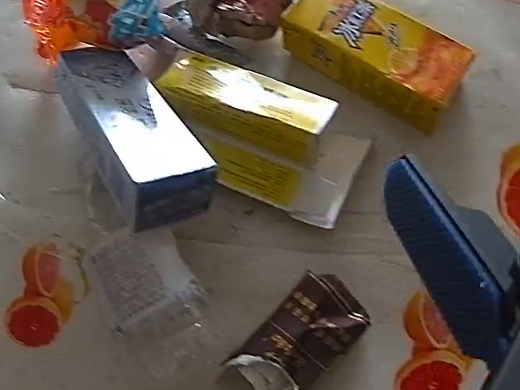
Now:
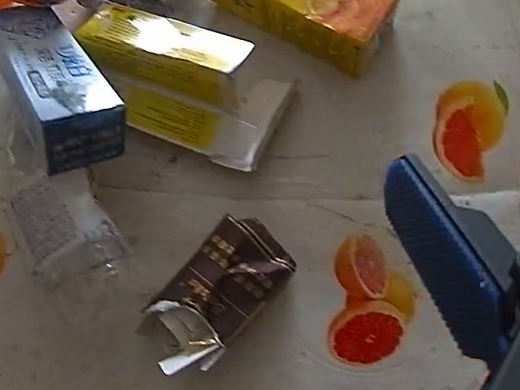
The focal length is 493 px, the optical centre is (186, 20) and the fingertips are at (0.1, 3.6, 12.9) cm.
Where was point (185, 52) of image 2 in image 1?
[272, 110]
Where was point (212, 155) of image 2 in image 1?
[292, 211]
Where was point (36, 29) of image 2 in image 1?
[112, 75]
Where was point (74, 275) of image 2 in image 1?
[159, 332]
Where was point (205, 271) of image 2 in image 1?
[288, 326]
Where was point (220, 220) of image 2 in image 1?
[302, 276]
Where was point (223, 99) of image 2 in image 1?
[307, 157]
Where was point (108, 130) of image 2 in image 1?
[197, 190]
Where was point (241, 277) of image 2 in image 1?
[321, 332]
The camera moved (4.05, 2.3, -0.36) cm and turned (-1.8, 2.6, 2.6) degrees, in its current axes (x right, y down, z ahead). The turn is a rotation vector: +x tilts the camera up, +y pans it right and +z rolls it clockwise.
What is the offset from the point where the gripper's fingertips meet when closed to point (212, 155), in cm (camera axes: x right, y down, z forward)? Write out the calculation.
Same point in image 1: (292, 211)
Lens distortion: too large to triangulate
Depth ≈ 28.7 cm
Right of the camera ≈ 1.5 cm
Down from the camera ≈ 8.1 cm
From the fingertips = (right, down, depth) - fingertips = (1.5, 8.1, 28.7) - (0.1, 3.6, 12.9) = (1.4, 4.5, 15.8) cm
Between the fingers? no
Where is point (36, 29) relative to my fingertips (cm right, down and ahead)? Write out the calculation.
Same point in image 1: (112, 75)
Lens distortion: too large to triangulate
Depth ≈ 32.1 cm
Right of the camera ≈ -10.1 cm
Down from the camera ≈ 0.6 cm
From the fingertips = (right, down, depth) - fingertips = (-10.1, 0.6, 32.1) - (0.1, 3.6, 12.9) = (-10.2, -3.0, 19.2) cm
Between the fingers? no
